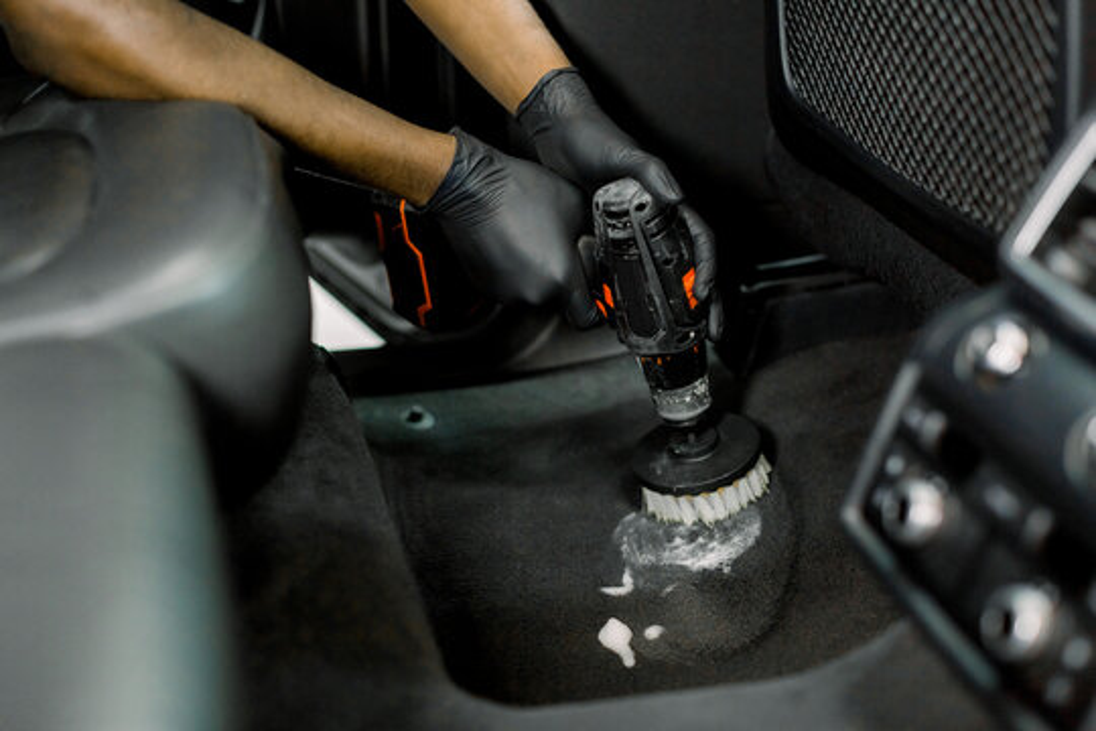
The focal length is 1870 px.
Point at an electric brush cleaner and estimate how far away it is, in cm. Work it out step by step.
Position in the image: (670, 362)
Edge pixels: (618, 183), (715, 520)
Span in pixels = sqrt((715 - 618)^2 + (520 - 183)^2) = 351 px
Physical span: about 23.9 cm
Depth = focal length * physical span / span in pixels = 1870 * 23.9 / 351 = 127.3 cm
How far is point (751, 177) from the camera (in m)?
1.46
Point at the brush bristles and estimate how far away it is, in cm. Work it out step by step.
Position in the image: (711, 500)
Edge pixels: (648, 512), (768, 482)
Span in pixels = sqrt((768 - 648)^2 + (512 - 482)^2) = 124 px
Physical span: about 8.8 cm
Depth = focal length * physical span / span in pixels = 1870 * 8.8 / 124 = 132.7 cm
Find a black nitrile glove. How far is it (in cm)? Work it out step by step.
Position in the image: (607, 161)
Edge pixels: (536, 84), (721, 329)
Span in pixels = sqrt((721 - 536)^2 + (329 - 84)^2) = 307 px
Physical span: about 22.7 cm
Depth = focal length * physical span / span in pixels = 1870 * 22.7 / 307 = 138.3 cm
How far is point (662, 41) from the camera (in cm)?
140.3
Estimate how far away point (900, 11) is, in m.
1.08
